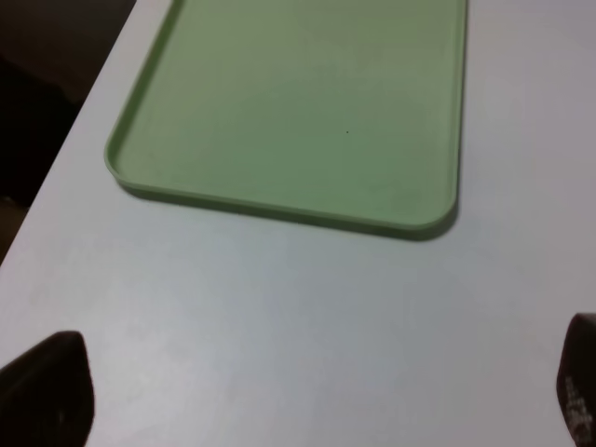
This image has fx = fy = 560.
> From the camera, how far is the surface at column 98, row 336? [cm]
~33.6cm.
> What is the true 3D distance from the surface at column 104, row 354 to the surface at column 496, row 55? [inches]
~14.0in.
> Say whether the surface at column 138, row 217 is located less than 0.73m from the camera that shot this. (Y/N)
Y.
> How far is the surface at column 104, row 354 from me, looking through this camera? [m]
~0.331m.
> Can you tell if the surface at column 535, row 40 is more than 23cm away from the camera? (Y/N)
Y.
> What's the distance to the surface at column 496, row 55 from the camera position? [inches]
~17.5in.
